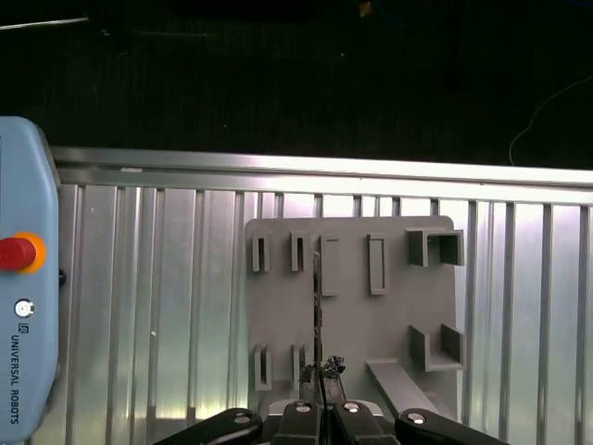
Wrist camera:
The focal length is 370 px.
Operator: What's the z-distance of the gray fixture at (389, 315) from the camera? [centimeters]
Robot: 36.4 centimeters
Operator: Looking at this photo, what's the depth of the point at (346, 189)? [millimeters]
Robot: 371 millimeters
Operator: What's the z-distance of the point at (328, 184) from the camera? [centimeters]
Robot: 37.1 centimeters
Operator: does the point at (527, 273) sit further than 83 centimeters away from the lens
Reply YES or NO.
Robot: NO
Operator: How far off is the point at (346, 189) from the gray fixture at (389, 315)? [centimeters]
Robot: 13.2 centimeters
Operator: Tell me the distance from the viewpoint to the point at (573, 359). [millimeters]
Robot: 375 millimeters
